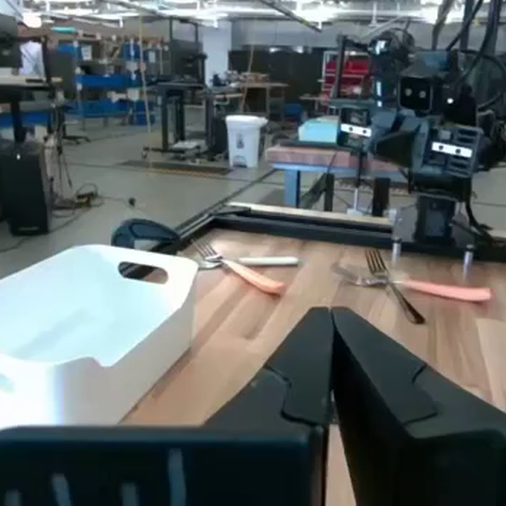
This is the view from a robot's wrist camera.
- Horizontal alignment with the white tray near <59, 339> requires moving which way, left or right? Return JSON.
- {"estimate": "left"}
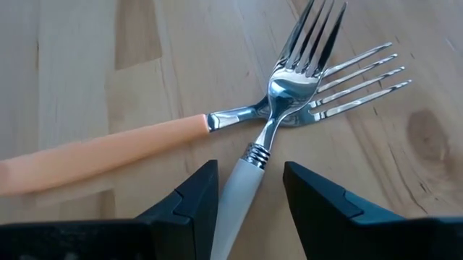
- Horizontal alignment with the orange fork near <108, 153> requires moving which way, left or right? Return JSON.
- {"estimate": "left"}
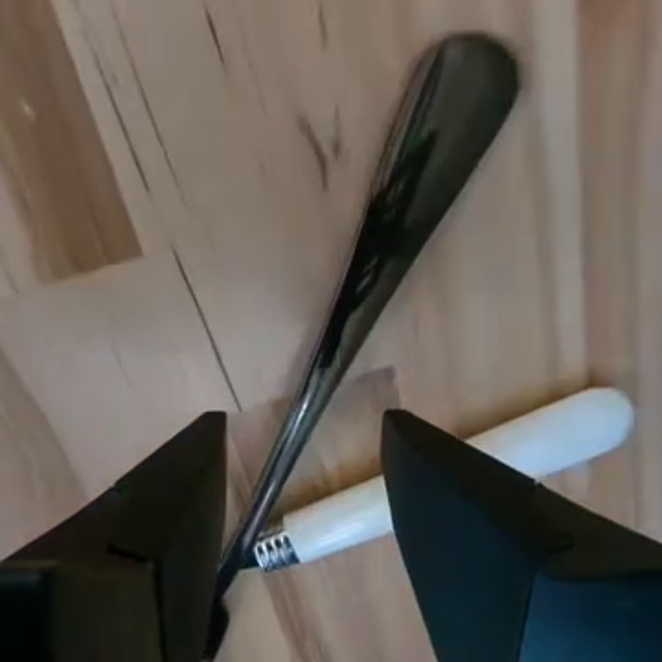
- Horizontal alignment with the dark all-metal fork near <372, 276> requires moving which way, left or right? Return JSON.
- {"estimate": "right"}
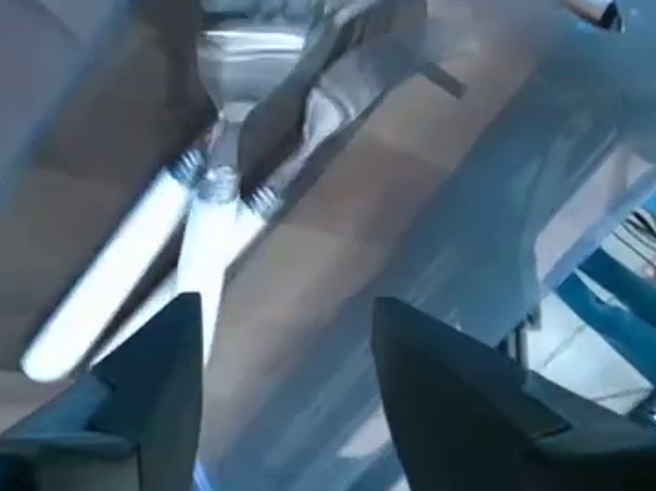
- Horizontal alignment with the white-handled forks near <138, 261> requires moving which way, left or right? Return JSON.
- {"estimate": "left"}
